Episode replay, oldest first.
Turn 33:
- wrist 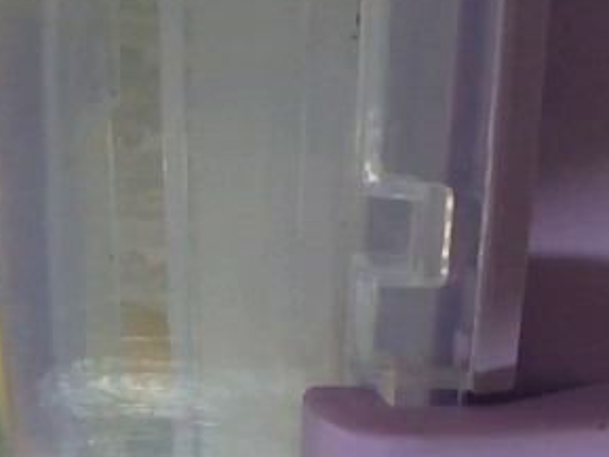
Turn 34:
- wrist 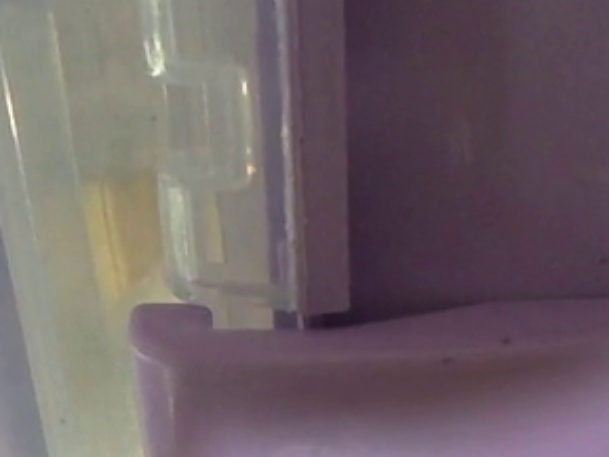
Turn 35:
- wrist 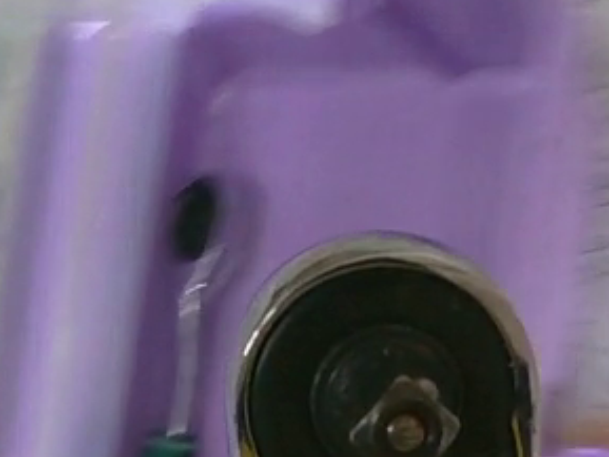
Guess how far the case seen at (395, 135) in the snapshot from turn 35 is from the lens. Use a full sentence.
The case seen at (395, 135) in the snapshot from turn 35 is at a depth of 261 mm.
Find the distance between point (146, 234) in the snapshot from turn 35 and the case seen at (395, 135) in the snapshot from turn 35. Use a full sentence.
The actual distance between point (146, 234) in the snapshot from turn 35 and the case seen at (395, 135) in the snapshot from turn 35 is close to 89 mm.
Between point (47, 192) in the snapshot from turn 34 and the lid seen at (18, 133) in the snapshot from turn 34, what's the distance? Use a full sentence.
The lid seen at (18, 133) in the snapshot from turn 34 lies at a distance from point (47, 192) in the snapshot from turn 34 of about 6 mm.
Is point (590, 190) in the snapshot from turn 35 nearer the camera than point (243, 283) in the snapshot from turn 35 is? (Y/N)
Y
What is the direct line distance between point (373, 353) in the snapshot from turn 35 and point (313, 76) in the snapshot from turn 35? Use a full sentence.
Point (313, 76) in the snapshot from turn 35 lies at a distance from point (373, 353) in the snapshot from turn 35 of about 220 mm.
